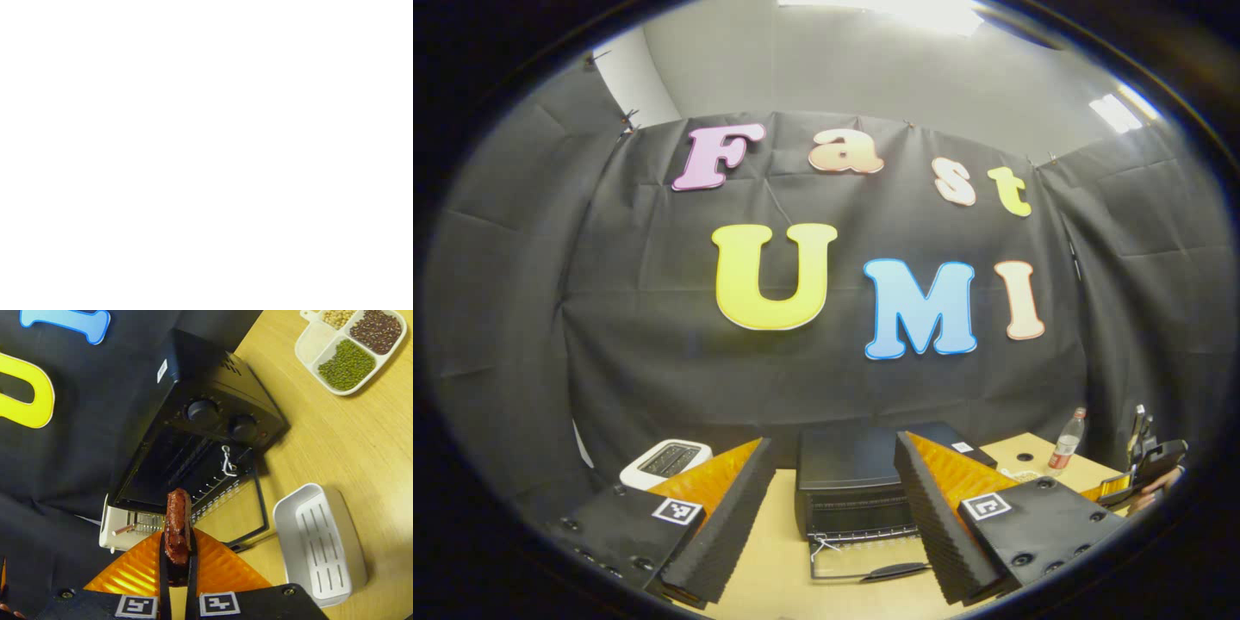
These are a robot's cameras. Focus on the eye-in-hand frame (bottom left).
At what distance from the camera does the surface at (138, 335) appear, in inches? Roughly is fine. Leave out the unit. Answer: 18
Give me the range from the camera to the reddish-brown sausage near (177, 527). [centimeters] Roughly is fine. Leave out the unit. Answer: 11
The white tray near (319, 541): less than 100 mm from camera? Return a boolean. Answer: False
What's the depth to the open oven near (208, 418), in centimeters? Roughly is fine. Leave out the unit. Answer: 27
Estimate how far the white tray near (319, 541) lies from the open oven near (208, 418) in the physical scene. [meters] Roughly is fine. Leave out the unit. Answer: 0.21
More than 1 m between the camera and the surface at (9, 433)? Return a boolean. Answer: False
